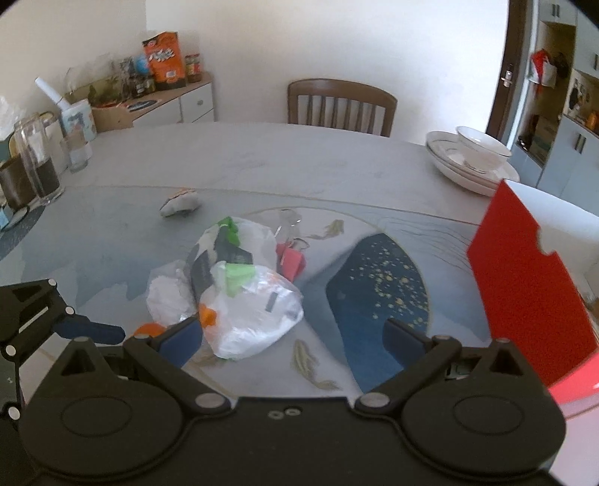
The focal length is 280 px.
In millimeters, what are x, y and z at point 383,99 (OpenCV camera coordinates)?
(353, -619, 938)

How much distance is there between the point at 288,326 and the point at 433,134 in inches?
19.21

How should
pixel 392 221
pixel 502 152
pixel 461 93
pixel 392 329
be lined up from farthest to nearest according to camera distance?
1. pixel 461 93
2. pixel 502 152
3. pixel 392 221
4. pixel 392 329

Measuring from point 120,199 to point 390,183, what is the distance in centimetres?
42.4

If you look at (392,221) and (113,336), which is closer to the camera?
(113,336)

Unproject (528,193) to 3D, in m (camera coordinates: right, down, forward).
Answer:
(0.264, -0.070, 0.225)

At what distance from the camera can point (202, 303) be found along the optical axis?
0.190 metres

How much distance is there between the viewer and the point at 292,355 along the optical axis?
211 mm

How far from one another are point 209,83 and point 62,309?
4.039ft

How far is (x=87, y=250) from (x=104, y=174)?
0.783ft

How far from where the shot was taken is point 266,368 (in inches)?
7.94

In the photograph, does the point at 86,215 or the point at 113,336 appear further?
the point at 86,215

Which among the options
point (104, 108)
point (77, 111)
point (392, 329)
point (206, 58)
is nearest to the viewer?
point (392, 329)

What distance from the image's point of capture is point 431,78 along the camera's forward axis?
907 millimetres

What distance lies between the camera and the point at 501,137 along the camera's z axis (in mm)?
2205

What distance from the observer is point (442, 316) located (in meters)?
0.236

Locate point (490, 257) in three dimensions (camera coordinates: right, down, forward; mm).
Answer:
(209, 1, 243)

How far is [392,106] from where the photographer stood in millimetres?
939

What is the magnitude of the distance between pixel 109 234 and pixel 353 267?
30.9 cm

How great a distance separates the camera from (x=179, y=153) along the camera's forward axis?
48.1cm

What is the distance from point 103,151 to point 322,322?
2.124 ft

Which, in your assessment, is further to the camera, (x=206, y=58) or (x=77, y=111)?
(x=206, y=58)

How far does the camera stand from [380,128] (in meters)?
1.042
